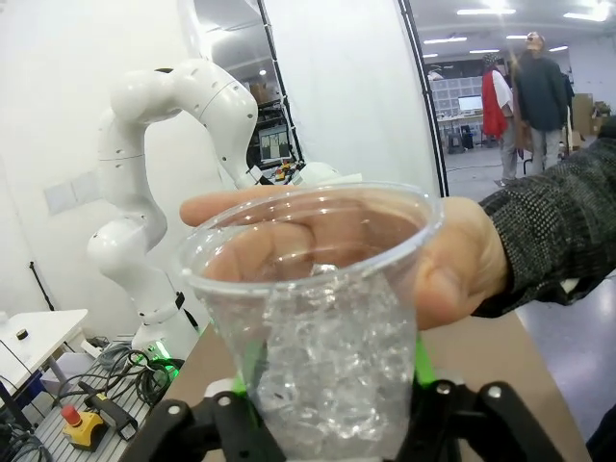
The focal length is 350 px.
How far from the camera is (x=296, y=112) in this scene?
2135mm

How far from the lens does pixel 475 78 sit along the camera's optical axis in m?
5.34

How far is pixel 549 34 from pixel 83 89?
6.96m

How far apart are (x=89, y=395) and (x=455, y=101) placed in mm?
6553

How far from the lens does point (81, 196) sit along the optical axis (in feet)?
6.15

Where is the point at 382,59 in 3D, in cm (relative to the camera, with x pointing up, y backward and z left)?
(119.3, -199.3, -48.2)

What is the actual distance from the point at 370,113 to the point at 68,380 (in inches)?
83.77

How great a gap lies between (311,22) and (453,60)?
15.214ft

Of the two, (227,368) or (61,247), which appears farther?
(61,247)

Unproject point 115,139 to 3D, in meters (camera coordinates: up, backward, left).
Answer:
(0.208, -0.599, 0.391)

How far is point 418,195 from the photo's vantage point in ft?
0.38

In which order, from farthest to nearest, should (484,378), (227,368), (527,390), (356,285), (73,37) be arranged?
(73,37) → (227,368) → (484,378) → (527,390) → (356,285)

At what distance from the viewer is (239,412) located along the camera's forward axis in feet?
0.33

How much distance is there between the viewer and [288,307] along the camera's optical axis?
0.266ft

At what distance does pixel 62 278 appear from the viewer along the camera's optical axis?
2104 mm

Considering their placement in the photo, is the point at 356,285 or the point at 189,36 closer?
the point at 356,285

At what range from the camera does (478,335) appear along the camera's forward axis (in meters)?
0.47

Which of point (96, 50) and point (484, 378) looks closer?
point (484, 378)

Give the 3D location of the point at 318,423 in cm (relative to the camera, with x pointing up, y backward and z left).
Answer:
(-5.5, -9.5, -0.3)

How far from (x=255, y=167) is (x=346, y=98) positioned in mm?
1648

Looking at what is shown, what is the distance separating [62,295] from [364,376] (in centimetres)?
283.5

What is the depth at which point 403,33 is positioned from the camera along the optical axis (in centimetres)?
192.8

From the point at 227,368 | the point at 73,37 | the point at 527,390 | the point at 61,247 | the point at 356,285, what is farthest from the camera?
the point at 61,247
